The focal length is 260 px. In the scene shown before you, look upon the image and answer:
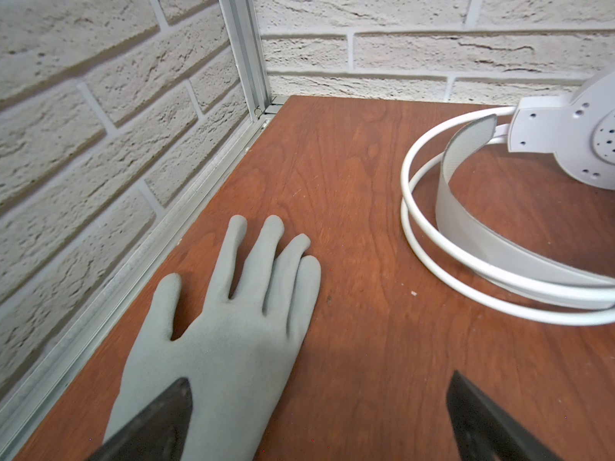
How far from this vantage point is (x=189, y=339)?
0.16 meters

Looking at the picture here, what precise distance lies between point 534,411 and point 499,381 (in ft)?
0.06

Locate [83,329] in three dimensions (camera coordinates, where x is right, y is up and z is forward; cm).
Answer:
(-20.0, -8.3, 24.1)

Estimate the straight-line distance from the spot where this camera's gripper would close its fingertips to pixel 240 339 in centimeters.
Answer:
7.5

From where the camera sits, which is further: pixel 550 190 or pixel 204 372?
pixel 550 190

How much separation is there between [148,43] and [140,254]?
192 millimetres

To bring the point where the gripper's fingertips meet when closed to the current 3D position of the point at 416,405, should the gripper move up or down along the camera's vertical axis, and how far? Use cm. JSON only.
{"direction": "down", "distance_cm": 3.7}

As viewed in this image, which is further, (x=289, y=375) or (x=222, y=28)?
(x=222, y=28)

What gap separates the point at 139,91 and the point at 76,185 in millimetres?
99

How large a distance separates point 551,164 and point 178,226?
0.40 meters

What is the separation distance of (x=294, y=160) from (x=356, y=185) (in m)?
0.09

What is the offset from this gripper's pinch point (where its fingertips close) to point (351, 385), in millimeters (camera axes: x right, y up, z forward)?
(22, -31, 55)

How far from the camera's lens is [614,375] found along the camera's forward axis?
0.430 ft

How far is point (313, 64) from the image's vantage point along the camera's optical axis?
42.7 cm

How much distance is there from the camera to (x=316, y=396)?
0.482 ft

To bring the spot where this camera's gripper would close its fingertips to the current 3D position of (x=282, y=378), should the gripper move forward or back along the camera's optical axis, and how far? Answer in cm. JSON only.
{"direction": "forward", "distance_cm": 5.0}

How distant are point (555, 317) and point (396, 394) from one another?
0.316 ft

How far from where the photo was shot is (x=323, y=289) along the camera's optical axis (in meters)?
0.19

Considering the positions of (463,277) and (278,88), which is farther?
(278,88)

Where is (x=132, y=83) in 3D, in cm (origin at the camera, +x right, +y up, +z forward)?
(-15.9, 12.5, 24.9)

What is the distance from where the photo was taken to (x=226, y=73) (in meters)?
0.36

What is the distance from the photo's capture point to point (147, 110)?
0.874 feet

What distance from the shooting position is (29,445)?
159mm

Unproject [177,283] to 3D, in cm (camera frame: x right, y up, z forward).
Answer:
(-9.8, -3.8, 20.1)

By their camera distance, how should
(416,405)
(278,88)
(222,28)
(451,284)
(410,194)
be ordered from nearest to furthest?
(416,405)
(451,284)
(410,194)
(222,28)
(278,88)

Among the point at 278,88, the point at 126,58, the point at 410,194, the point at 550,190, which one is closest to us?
the point at 410,194

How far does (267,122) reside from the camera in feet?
1.37
